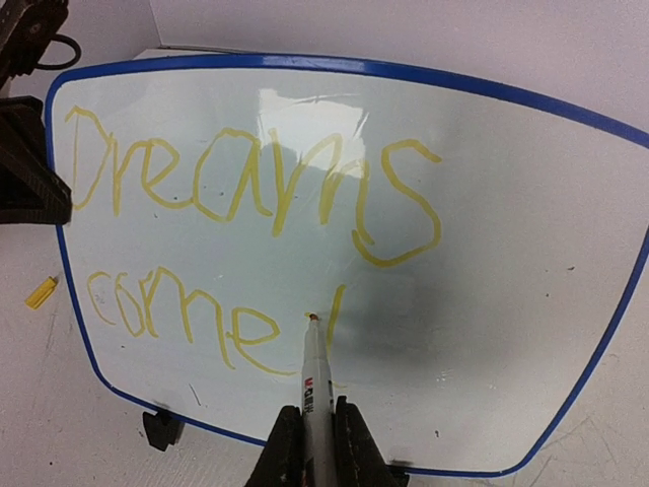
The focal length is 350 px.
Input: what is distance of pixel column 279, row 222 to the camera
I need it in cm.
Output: 14 centimeters from the camera.
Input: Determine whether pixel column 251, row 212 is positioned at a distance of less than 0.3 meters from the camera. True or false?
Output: True.
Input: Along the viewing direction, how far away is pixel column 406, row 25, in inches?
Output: About 17 inches from the camera.
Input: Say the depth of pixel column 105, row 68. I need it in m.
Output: It's about 0.13 meters away.
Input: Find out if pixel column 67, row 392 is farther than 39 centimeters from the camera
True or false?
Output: False.
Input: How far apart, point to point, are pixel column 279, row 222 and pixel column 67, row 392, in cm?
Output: I'd say 26 centimeters.
